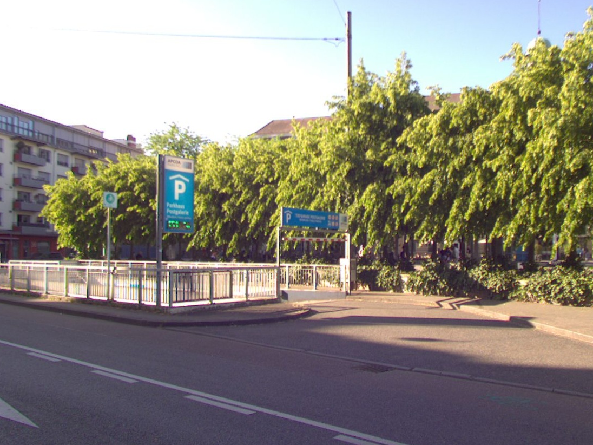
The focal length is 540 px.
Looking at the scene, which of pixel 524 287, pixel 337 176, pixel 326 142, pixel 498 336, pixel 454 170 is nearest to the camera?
pixel 498 336

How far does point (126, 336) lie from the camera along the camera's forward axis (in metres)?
10.5

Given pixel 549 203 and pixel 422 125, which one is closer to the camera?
pixel 549 203

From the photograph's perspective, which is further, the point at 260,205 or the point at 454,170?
the point at 260,205

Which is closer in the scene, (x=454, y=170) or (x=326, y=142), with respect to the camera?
(x=454, y=170)

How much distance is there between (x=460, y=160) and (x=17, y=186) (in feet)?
201

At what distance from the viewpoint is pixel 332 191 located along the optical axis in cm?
2108

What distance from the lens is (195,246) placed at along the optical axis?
3011 cm

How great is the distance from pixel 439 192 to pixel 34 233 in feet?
200

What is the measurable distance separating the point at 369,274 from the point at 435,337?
10806 millimetres

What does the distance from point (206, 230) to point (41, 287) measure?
12.5 metres

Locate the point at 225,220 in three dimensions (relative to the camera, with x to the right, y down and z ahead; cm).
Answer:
(-368, -9, 2799)

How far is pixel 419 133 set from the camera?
17675 millimetres

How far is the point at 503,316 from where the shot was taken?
12.7m

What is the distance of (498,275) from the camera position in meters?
16.1

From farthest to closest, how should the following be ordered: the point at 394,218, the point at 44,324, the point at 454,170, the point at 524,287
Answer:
the point at 394,218 > the point at 454,170 > the point at 524,287 > the point at 44,324

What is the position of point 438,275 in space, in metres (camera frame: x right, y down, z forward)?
(4.69, 1.70, 17.75)

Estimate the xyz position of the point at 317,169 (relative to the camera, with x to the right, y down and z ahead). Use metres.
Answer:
(0.88, -2.15, 22.50)

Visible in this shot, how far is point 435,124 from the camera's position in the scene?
679 inches

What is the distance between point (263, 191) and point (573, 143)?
49.7 ft

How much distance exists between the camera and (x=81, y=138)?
76.3 metres

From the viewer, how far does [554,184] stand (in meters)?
14.3

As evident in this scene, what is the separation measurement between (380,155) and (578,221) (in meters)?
7.44
